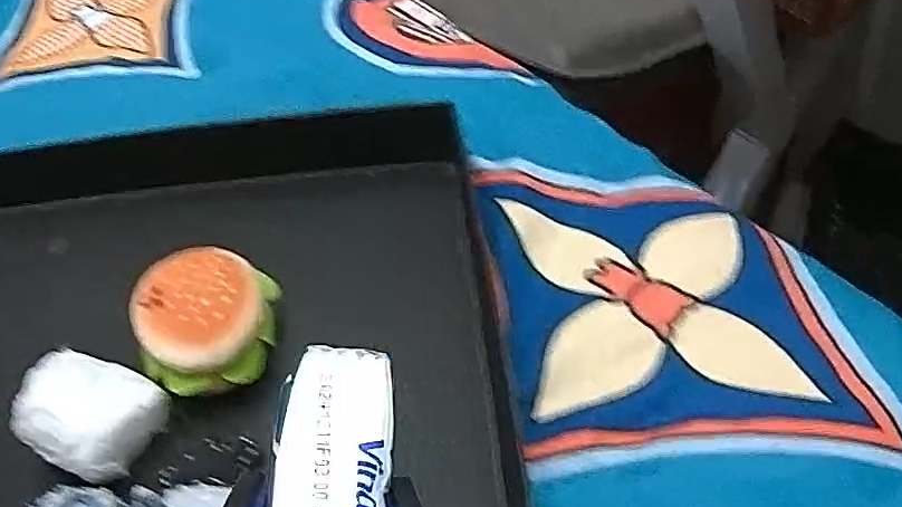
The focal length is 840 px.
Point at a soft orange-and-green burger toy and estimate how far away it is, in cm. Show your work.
Position in the image: (207, 319)
Opposite edges: (130, 321), (277, 321)
Size in pixels = 277 − 130 = 147 px
Real size ≈ 5.3 cm
Distance = focal length × real size ÷ size in pixels = 840 × 5.3 ÷ 147 = 30.3 cm
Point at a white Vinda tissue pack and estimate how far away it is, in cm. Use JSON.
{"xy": [330, 495], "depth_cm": 11.7}
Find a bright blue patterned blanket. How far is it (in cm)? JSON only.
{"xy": [805, 450], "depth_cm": 25.1}
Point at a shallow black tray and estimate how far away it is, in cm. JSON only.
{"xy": [191, 139], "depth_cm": 37.2}
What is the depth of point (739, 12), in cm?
47.1
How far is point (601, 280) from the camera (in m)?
0.319
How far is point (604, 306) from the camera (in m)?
0.311
